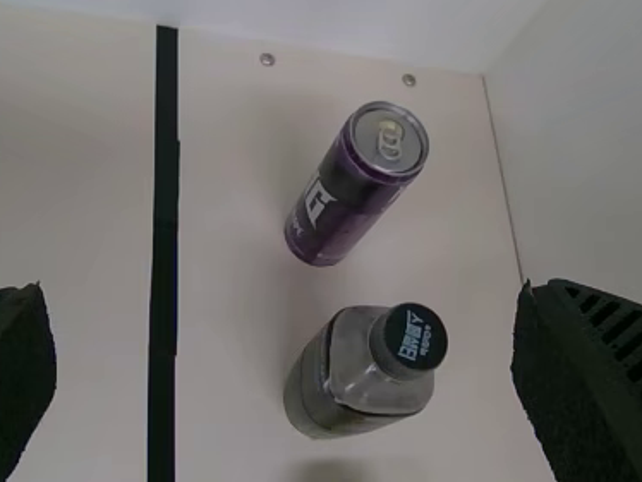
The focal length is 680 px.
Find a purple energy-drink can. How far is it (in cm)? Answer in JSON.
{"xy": [375, 156], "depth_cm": 41.7}
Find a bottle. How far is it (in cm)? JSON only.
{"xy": [363, 374], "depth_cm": 37.8}
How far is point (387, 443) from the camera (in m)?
0.51
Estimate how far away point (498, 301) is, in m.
0.59
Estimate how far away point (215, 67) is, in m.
0.59
